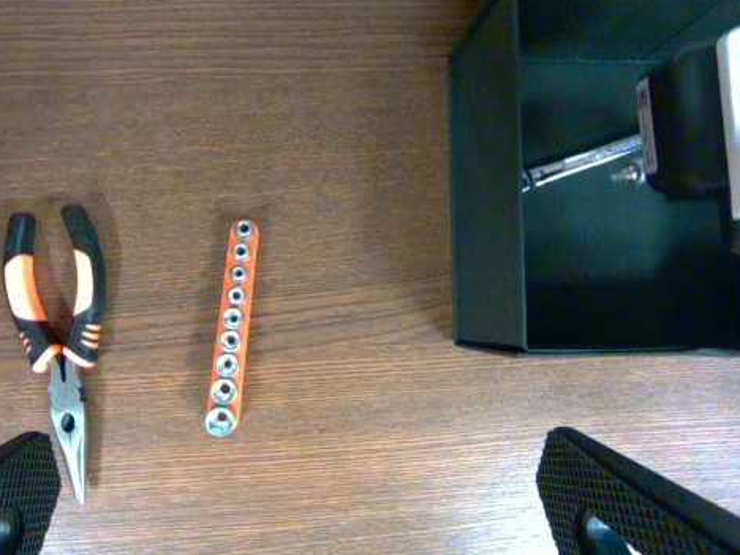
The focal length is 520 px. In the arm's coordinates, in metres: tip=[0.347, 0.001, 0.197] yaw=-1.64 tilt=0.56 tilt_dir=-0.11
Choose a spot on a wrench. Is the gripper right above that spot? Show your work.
Wrench: pixel (581, 160)
Going straight down, the gripper lands at: (290, 369)
Gap right in the picture: about 0.175 m
Gap up in the picture: about 0.126 m
Picture right, in the arm's axes = (cos(yaw), sin(yaw)) = (cos(-1.64), sin(-1.64)) = (-0.069, -0.998)
Picture up, in the arm's axes = (-sin(yaw), cos(yaw)) = (0.998, -0.069)
Move = gap right * picture right + gap up * picture up = 0.175 * (-0.069, -0.998) + 0.126 * (0.998, -0.069) = (0.114, -0.183) m
New position = tip + move = (0.347, 0.001) + (0.114, -0.183) = (0.461, -0.182) m
Length of the move = sqrt(0.114^2 + (-0.183)^2) = 0.216 m
Lined up (within 0.02 m)? 0.216 >= 0.02, so no
